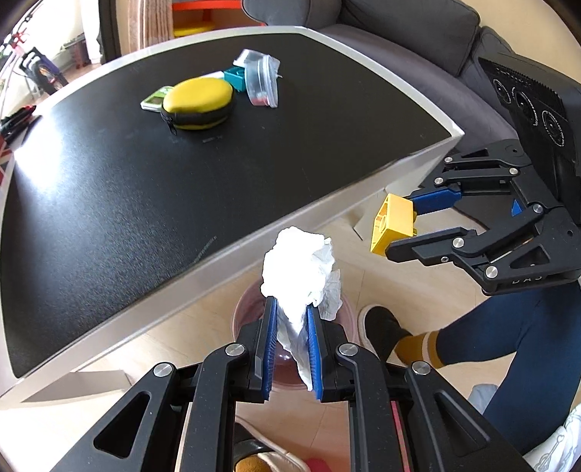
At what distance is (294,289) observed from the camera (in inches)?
4.30

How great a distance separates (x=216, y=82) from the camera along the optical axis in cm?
19.5

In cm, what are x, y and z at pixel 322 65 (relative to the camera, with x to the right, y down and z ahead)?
(5.4, -29.3, 32.4)

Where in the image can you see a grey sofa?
[403,30]

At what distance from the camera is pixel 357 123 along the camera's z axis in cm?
24.5

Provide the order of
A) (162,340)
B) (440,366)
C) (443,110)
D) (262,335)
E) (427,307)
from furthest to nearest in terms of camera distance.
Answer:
(427,307)
(443,110)
(162,340)
(440,366)
(262,335)

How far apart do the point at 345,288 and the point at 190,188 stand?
55.0 cm

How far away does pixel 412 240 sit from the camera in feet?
0.43

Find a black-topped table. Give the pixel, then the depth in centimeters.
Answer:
(135, 187), 15.8 centimeters

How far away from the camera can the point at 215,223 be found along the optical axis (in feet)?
0.51

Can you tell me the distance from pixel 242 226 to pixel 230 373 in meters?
0.11

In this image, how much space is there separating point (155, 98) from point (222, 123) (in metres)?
0.10

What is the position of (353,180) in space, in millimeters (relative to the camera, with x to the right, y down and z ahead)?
(55, -49, 198)

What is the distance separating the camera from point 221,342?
1.674 feet

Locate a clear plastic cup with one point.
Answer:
(263,82)

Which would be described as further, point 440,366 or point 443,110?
point 443,110

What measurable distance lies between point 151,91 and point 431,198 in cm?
33.4

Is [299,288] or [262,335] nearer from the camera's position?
[262,335]

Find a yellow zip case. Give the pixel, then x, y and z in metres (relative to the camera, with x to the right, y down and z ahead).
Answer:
(197, 103), at (-0.082, -0.120, 0.175)

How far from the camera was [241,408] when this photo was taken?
1.448 feet

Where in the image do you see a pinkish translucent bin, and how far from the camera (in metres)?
(246, 306), 0.388 metres

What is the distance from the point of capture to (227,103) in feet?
0.62

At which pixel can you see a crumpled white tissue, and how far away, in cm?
[300, 271], 11.2 cm
